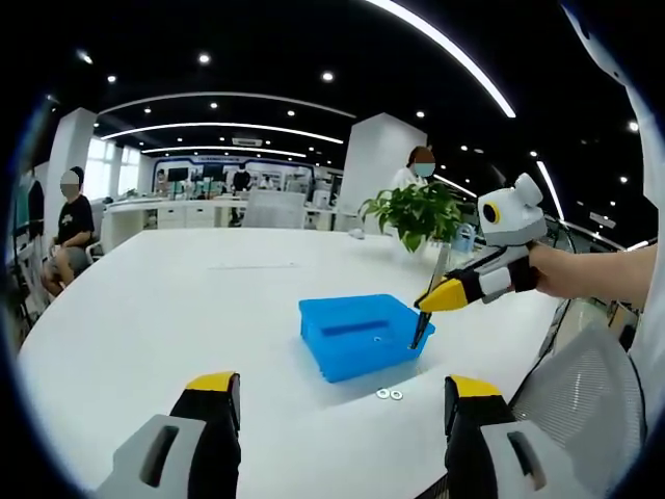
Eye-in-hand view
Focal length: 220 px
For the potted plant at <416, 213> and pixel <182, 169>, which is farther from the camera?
pixel <182, 169>

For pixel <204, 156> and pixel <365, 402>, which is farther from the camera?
pixel <204, 156>

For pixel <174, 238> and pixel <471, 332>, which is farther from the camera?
pixel <174, 238>

